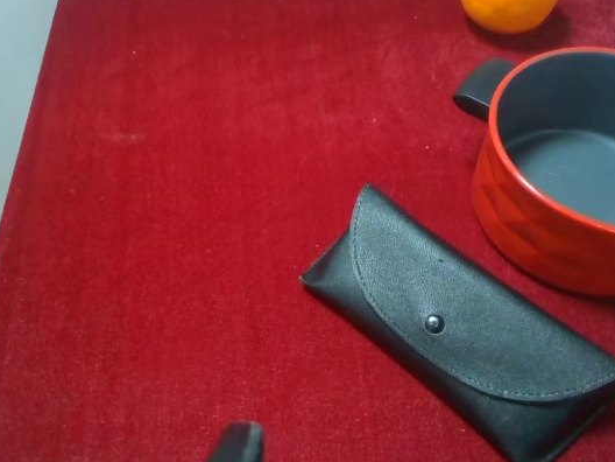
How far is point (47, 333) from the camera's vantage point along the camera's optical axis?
379 mm

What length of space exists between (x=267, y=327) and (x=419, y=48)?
0.26 m

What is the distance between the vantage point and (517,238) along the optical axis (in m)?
0.40

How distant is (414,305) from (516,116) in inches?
6.43

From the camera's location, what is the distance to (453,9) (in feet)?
1.85

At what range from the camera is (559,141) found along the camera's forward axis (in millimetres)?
469

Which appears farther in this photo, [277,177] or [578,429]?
[277,177]

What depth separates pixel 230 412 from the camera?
1.161ft

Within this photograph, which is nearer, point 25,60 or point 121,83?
point 121,83

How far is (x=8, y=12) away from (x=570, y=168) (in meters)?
0.55

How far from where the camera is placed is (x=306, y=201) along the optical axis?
1.446ft

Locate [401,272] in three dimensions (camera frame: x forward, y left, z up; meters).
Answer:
(0.371, -0.049, -0.022)

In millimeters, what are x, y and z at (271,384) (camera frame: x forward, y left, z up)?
(364, 18, -79)

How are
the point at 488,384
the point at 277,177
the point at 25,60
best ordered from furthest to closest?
1. the point at 25,60
2. the point at 277,177
3. the point at 488,384

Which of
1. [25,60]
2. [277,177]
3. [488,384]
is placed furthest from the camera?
[25,60]

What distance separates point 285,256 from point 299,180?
60 mm

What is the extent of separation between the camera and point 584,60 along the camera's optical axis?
43.7cm

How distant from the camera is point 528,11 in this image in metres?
0.52

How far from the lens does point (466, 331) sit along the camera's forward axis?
13.90 inches

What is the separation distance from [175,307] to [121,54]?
225 millimetres

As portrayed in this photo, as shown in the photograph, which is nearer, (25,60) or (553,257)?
(553,257)

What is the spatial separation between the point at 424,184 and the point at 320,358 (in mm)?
142

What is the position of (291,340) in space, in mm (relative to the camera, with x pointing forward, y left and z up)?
(380, 8, -59)
